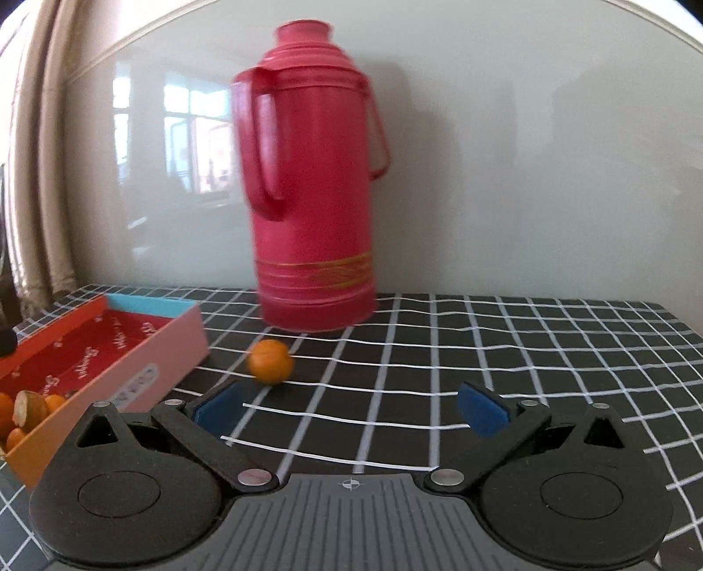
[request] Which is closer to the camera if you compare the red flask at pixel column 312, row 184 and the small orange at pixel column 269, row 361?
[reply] the small orange
